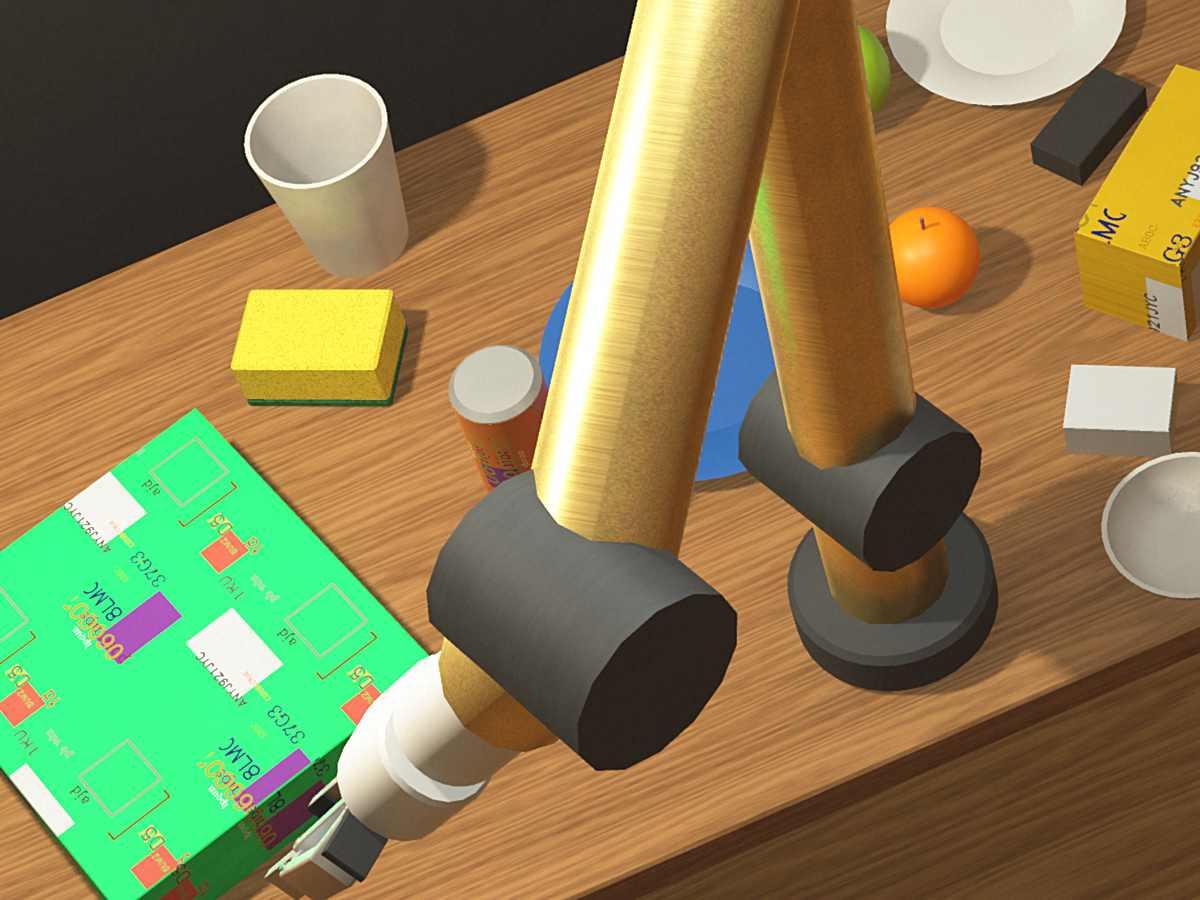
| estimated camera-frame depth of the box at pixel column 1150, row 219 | 1.95 m. |
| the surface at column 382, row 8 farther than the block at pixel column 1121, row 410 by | 0.32 m. |
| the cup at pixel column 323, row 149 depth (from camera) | 2.13 m. |
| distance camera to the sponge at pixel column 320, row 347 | 2.06 m. |
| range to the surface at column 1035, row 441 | 1.97 m. |
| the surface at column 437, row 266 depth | 2.13 m. |
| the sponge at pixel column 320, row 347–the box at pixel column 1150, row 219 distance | 0.50 m. |
